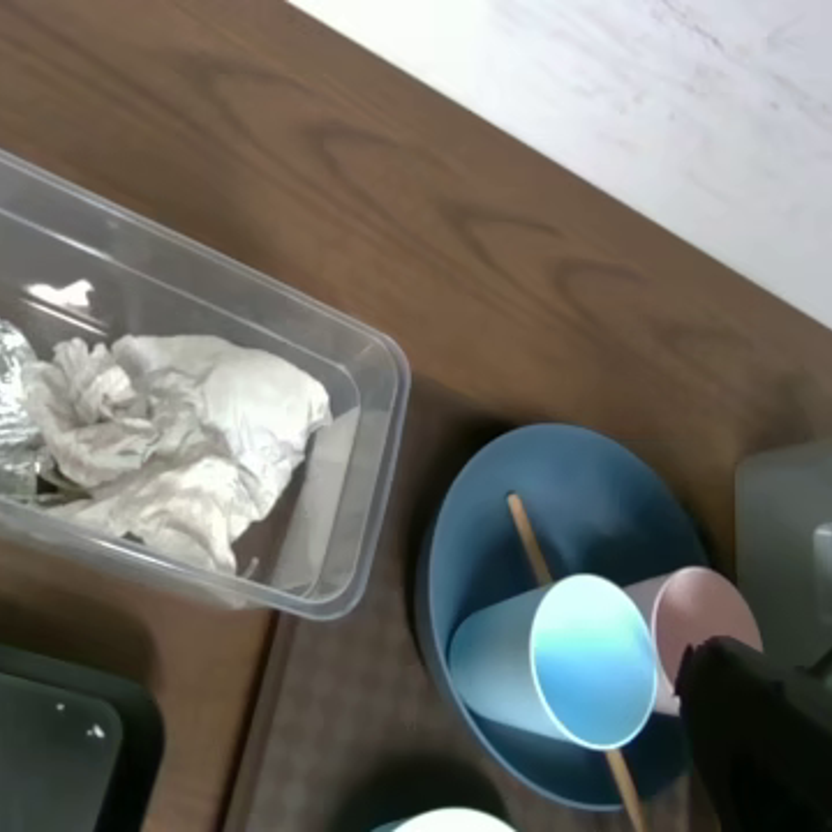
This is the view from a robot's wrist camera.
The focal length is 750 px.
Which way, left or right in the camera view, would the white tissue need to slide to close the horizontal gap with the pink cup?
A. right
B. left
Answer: A. right
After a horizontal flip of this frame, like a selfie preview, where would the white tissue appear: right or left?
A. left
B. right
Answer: B. right
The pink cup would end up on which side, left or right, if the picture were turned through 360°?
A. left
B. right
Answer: B. right
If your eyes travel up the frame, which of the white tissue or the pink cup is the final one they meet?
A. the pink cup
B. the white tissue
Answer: B. the white tissue
